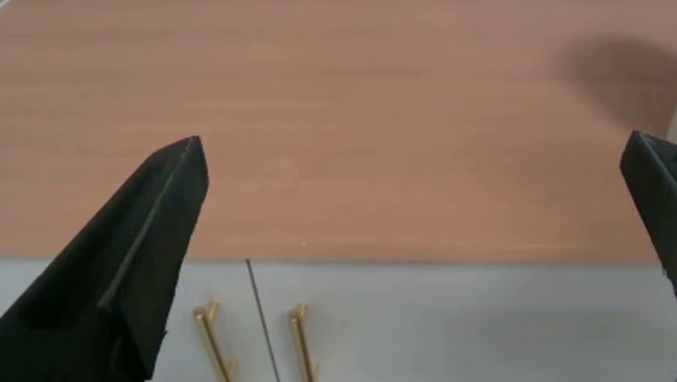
The picture puts the spot at pixel (426, 265) at a depth of 0.449m.
In this image, the depth of the spot at pixel (514, 54) is roughly 0.650m.
The spot at pixel (509, 31) has a depth from the camera of 0.703m.
Measured point to point, the spot at pixel (59, 172) and the spot at pixel (461, 317) are 0.381m apart.
In camera coordinates, the spot at pixel (327, 67) has a depth of 0.643m.
The distance separating the spot at pixel (85, 150) and the spot at pixel (426, 265) is roughly 0.336m.
The camera sees the spot at pixel (85, 150) at a depth of 0.542m.
